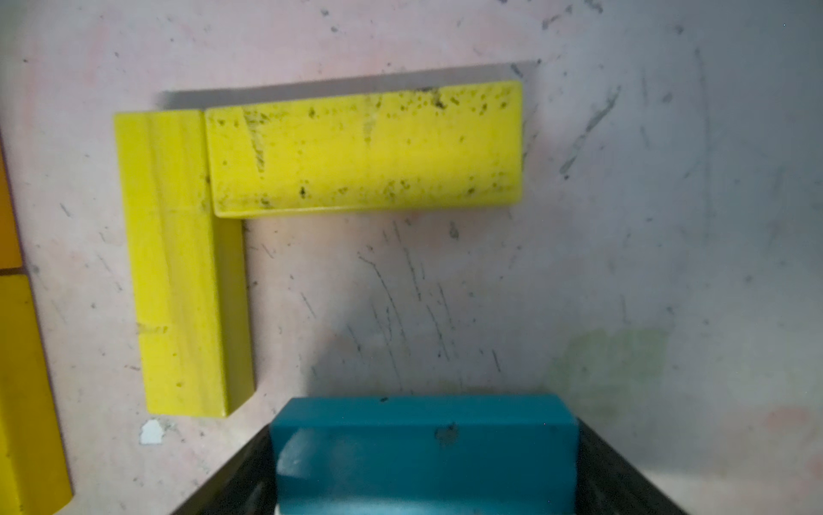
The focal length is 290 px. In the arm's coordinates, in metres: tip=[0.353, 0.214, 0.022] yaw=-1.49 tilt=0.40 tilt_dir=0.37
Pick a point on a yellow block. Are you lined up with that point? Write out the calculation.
Yellow block: pixel (418, 149)
Going straight down, the gripper lands at: (416, 432)
Offset right in the image ≈ 0.001 m
Offset up in the image ≈ 0.082 m
Image right, in the arm's axes = (cos(yaw), sin(yaw)) = (cos(-1.49), sin(-1.49)) = (0.081, -0.997)
Image up, in the arm's axes = (-sin(yaw), cos(yaw)) = (0.997, 0.081)
Move = offset right × image right + offset up × image up = 0.001 × (0.081, -0.997) + 0.082 × (0.997, 0.081) = (0.082, 0.006) m
New position = tip + move = (0.353, 0.214) + (0.082, 0.006) = (0.435, 0.220) m
Distance to move = √(0.082² + 0.006²) = 0.082 m
Lined up (within 0.02 m)? 0.082 ≥ 0.02, so no
